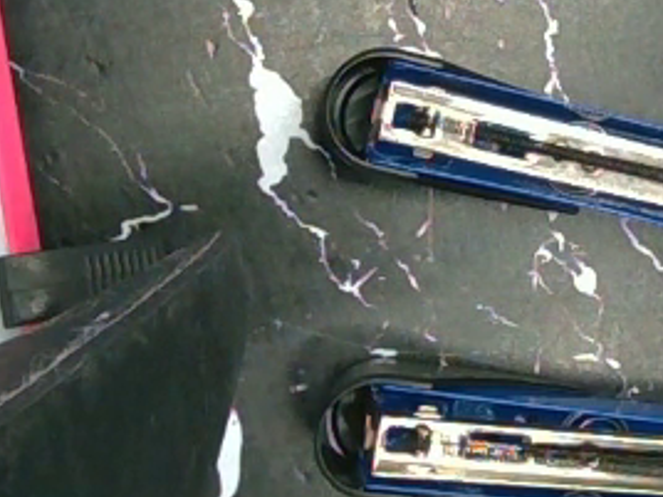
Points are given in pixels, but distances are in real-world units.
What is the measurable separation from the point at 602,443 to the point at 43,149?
0.141 metres

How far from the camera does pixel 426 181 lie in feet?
0.843

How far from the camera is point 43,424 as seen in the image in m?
0.099

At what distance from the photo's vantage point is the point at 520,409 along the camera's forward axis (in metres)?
0.240

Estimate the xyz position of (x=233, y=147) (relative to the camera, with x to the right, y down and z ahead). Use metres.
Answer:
(-0.021, -0.024, 0.254)

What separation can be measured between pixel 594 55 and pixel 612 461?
3.84 inches

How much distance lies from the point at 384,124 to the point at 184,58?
5.2 cm

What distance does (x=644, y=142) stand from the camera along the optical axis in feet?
0.768

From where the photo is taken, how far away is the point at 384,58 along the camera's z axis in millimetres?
249

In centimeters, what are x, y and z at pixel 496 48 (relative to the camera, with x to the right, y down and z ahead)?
(4.0, -4.9, 25.6)

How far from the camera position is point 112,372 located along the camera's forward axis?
11.3cm

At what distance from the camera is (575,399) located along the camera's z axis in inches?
9.69

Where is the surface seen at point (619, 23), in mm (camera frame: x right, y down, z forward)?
(72, -56, 257)

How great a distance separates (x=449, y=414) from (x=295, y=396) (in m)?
0.041

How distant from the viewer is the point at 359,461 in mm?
237

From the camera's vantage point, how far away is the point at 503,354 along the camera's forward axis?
263 millimetres

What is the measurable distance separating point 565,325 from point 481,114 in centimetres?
6.3

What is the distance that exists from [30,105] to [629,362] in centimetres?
15.3
